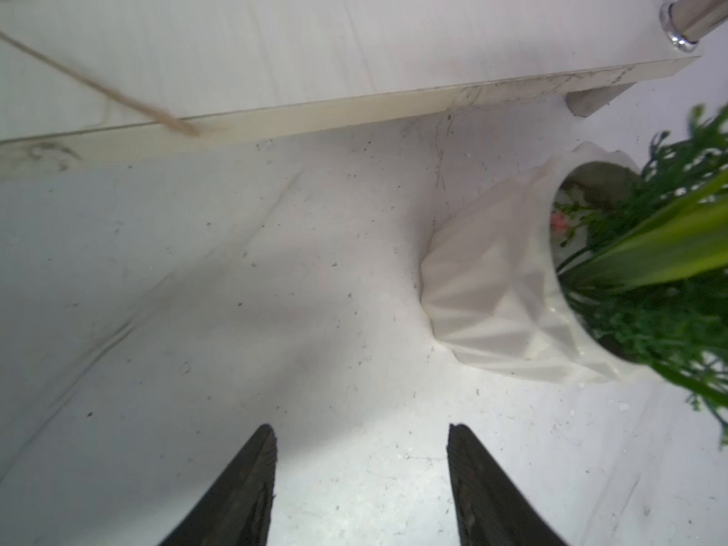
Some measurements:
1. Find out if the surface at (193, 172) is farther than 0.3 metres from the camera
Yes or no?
no
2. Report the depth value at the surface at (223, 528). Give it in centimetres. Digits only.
6.0
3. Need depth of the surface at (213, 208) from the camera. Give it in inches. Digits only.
5.9
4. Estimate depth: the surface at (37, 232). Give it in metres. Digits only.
0.130
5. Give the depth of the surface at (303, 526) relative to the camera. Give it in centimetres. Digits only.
13.7
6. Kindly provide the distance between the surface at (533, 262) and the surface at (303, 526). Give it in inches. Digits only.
5.5
